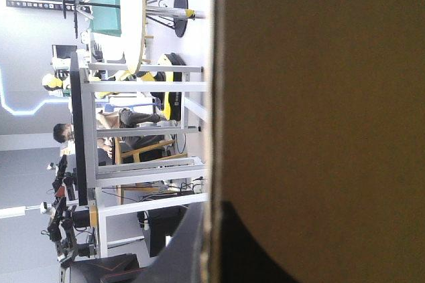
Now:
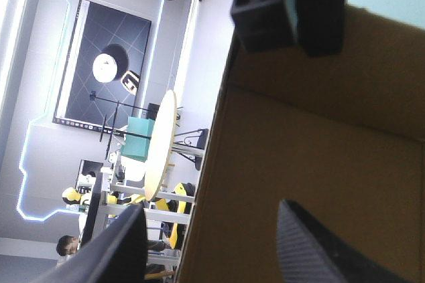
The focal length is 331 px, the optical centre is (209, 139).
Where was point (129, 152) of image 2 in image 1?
[100, 26]
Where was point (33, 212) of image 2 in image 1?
[20, 106]
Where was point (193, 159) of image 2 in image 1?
[172, 25]
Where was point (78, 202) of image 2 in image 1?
[61, 87]
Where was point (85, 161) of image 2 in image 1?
[57, 46]
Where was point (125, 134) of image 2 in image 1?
[91, 6]
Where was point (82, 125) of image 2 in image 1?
[41, 5]
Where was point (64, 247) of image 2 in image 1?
[60, 134]
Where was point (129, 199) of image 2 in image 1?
[114, 78]
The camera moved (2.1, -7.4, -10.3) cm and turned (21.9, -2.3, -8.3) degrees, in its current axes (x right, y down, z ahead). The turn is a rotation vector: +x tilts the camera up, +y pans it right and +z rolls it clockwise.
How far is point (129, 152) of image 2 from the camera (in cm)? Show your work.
Same point in image 1: (100, 26)
Lens distortion: small
With the camera's turn undone = (100, 26) rotated by (-21.9, 2.3, 8.3) degrees = (128, 144)
Disparity in y = 144 - 152 = -8 px, too small to triangulate
Estimated depth ≈ 364.0 cm
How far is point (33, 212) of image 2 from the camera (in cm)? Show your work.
Same point in image 1: (20, 106)
Lens distortion: small
With the camera's turn undone = (20, 106) rotated by (-21.9, 2.3, 8.3) degrees = (31, 207)
Disparity in y = 207 - 212 = -5 px, too small to triangulate
Estimated depth ≈ 535.0 cm
